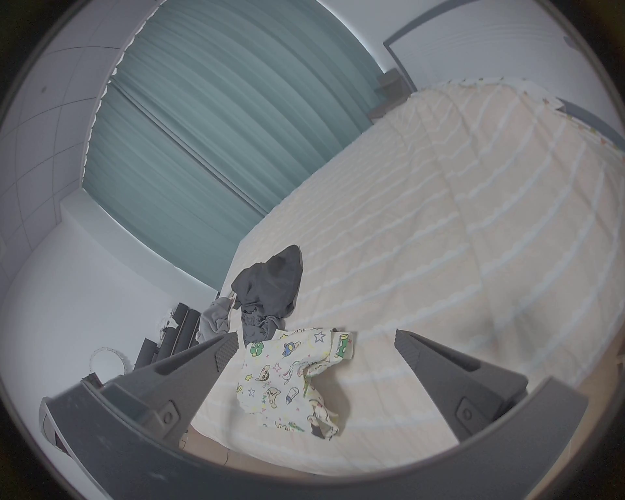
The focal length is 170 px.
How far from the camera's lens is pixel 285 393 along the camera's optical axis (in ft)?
0.857

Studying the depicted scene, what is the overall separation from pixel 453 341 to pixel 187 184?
2103 mm

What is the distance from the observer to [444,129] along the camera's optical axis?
15.34 inches

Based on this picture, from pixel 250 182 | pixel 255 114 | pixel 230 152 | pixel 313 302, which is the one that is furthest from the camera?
pixel 250 182

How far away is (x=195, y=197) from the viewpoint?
5.046ft

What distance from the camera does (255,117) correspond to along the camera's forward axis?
1159 millimetres

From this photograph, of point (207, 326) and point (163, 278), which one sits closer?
point (207, 326)

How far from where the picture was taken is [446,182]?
333 millimetres

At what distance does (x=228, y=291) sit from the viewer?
94.2 cm

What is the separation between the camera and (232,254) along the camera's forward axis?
2092mm

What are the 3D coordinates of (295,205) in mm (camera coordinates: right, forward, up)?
(-104, 1031, 280)

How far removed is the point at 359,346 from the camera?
0.924ft

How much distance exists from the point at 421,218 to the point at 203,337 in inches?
36.57

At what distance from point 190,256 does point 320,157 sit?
2073mm

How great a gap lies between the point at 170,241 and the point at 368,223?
2460 millimetres

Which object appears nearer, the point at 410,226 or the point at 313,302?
the point at 410,226

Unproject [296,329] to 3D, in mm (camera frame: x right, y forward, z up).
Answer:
(-42, 421, -211)

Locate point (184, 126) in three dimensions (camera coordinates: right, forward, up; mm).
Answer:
(-1161, 1083, 1122)

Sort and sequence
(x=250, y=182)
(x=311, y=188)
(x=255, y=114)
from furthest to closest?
(x=250, y=182) > (x=255, y=114) > (x=311, y=188)

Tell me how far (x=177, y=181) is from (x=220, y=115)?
2.666ft

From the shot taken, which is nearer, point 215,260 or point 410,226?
point 410,226

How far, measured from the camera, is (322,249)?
55.3cm

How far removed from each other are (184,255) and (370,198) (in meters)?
2.455
